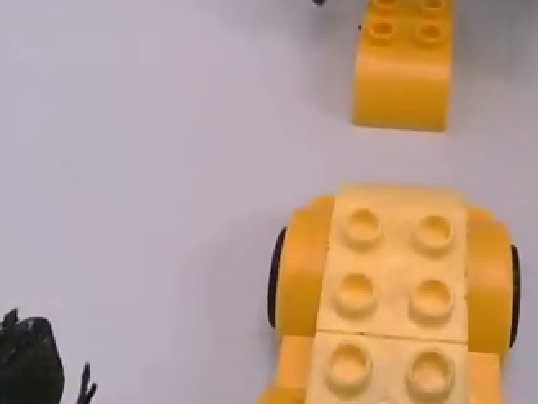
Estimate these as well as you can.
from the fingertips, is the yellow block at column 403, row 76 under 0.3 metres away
yes
